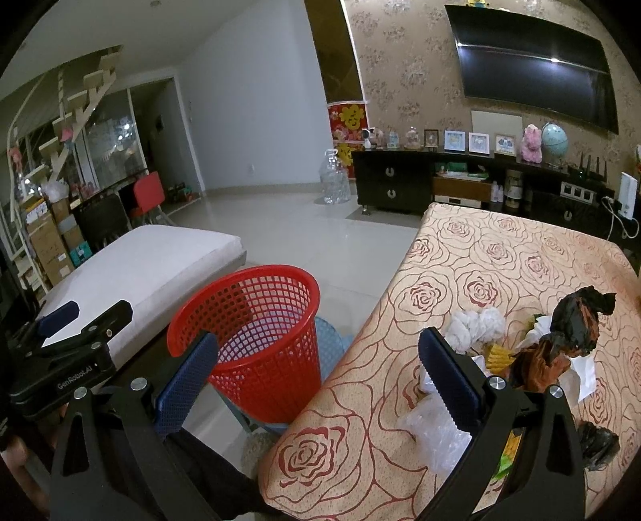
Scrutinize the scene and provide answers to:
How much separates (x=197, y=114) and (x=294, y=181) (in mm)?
1910

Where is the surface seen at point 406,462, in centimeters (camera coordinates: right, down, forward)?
(8.1, 18.2, 16.2)

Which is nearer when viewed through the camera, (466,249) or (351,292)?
(466,249)

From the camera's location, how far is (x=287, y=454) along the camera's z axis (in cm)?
18.8

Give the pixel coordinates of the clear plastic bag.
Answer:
(437, 432)

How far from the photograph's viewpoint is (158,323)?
46.0cm

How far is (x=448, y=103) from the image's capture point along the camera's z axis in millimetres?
1252

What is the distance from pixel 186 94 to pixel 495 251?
13.056 ft

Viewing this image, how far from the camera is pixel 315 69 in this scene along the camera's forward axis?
5.280 ft

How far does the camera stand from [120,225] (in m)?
1.726

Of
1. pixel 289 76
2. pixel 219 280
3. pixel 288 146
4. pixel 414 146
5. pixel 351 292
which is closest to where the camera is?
pixel 219 280

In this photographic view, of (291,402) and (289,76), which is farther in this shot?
(289,76)

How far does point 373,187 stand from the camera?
58.63 inches

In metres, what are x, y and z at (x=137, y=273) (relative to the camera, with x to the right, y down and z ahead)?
(-0.475, 0.024, 0.523)

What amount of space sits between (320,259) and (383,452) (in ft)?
3.685

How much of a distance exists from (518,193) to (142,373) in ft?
6.155

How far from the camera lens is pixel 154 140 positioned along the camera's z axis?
3.525 meters

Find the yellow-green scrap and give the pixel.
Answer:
(504, 456)

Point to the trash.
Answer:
[521, 352]

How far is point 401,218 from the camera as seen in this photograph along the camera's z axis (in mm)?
1520
